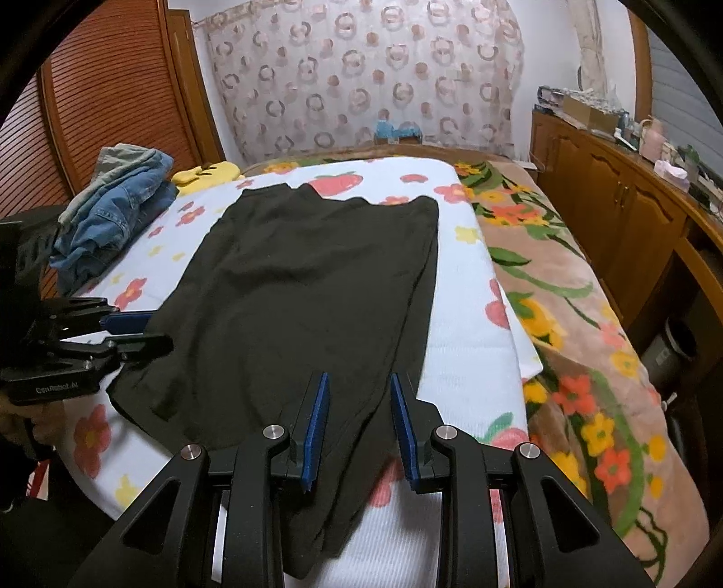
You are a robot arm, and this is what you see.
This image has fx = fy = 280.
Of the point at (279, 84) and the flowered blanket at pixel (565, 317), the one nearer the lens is the flowered blanket at pixel (565, 317).
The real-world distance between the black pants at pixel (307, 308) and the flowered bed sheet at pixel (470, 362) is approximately 10 cm.
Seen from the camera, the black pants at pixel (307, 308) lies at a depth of 17 cm.
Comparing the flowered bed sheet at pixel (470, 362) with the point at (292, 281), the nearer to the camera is the flowered bed sheet at pixel (470, 362).
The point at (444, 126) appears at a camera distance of 156 cm.
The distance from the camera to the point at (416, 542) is 8 cm.
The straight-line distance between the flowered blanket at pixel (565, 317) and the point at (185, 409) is 58 cm.
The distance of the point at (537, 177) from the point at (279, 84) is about 194 cm.
